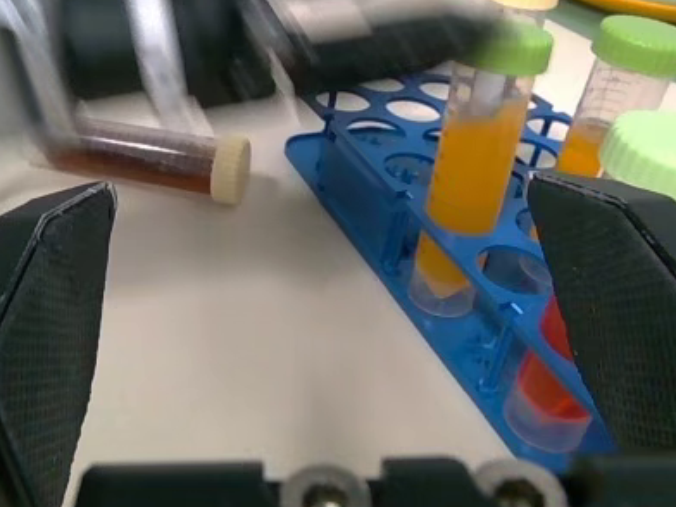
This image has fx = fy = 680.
Estimate the true distance between the cream cap near (230, 171) and the point at (66, 37).

0.116 m

Give the depth of the point at (138, 378) relative to the camera.

0.237 m

What depth does the camera see the cream cap near (230, 171) at?

0.320 m

Of the two, the point at (425, 57) and the point at (668, 357), which one is farther back?

The point at (425, 57)

Is the point at (88, 326) set back farther from the camera than the point at (566, 456)? Return a boolean.

False

What distance is the point at (66, 37) from the camera at?

0.215 m

